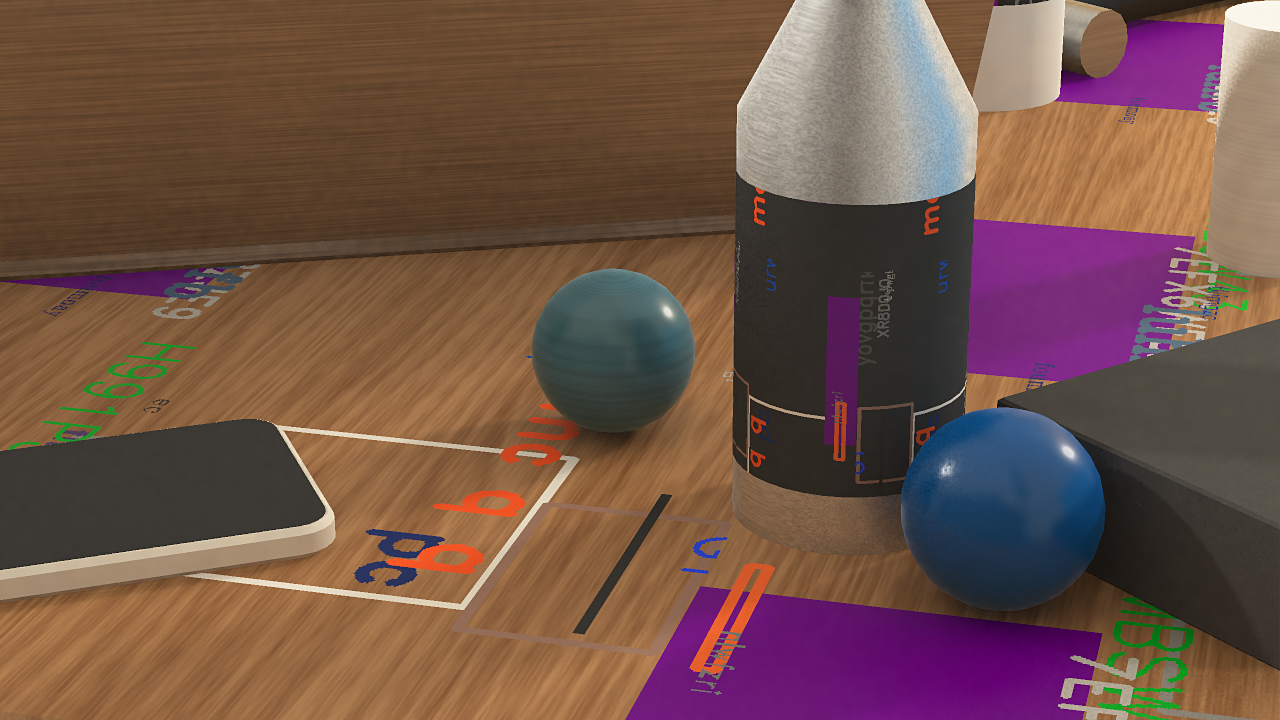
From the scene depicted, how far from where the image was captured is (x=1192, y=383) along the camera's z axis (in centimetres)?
63.8

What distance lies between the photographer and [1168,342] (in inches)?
29.86

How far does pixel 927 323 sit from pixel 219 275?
0.28 metres

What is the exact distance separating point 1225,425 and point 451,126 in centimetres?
27.9

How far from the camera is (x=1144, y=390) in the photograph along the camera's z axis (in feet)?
2.08

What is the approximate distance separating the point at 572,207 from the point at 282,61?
0.11 meters

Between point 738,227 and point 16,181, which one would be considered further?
point 16,181

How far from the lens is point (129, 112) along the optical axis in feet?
2.53

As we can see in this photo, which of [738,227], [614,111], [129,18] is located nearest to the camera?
[738,227]

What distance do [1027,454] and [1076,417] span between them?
45 millimetres

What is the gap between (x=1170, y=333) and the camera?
76.5 centimetres

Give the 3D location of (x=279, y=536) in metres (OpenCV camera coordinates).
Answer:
(-0.084, 0.041, 0.620)

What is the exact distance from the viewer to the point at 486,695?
1.844 feet

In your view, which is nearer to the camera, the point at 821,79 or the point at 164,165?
the point at 821,79

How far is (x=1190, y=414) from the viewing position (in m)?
0.62

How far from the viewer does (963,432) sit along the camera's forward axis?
58.5 centimetres

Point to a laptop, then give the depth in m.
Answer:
(373, 125), 0.790 m

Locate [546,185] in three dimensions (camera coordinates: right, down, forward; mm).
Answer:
(-29, -54, 821)
